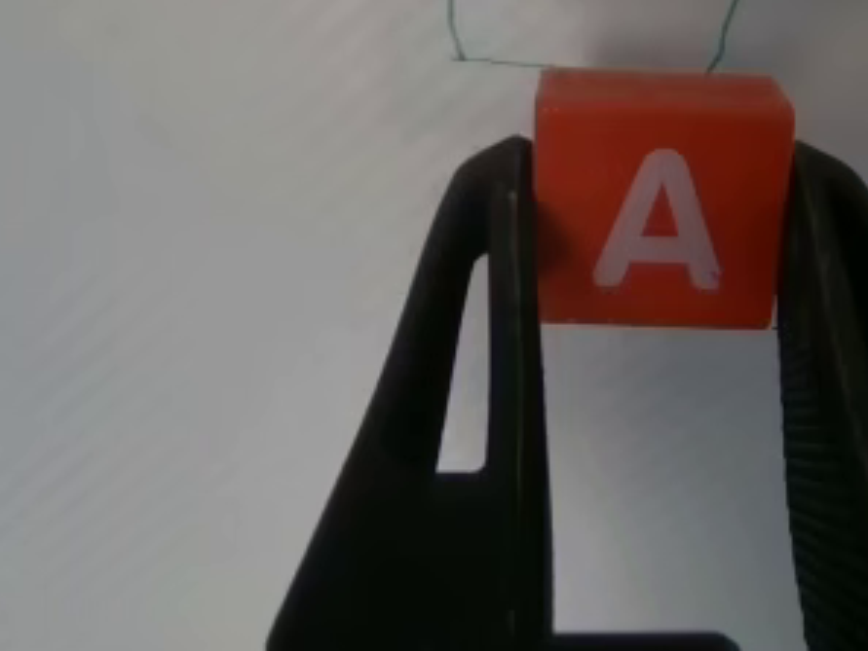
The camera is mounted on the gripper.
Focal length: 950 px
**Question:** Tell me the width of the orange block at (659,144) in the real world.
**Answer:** roughly 0.029 meters

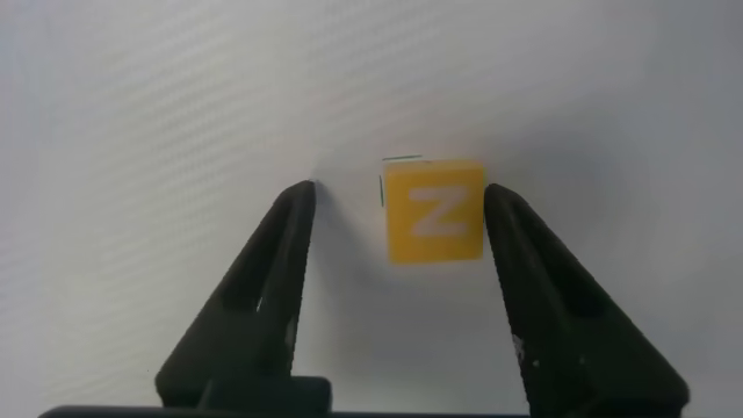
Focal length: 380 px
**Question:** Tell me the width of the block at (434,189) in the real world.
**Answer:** roughly 0.029 meters

